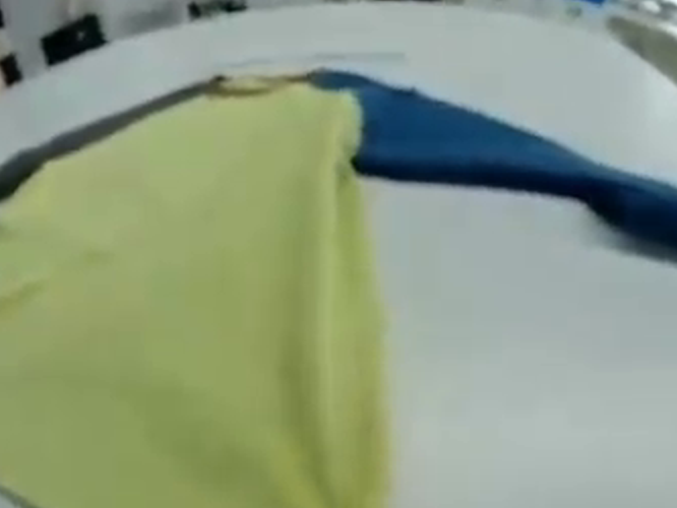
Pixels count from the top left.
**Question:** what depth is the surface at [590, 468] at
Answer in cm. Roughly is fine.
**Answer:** Approximately 12 centimetres

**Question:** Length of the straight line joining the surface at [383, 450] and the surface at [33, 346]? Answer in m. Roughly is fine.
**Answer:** Approximately 0.18 metres

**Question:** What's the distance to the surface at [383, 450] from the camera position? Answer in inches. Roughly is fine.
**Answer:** Approximately 5 inches

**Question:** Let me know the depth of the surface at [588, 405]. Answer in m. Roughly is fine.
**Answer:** Approximately 0.13 metres

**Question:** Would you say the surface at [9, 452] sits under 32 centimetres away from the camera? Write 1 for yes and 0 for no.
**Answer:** 1

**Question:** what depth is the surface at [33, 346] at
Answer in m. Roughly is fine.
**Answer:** Approximately 0.18 metres

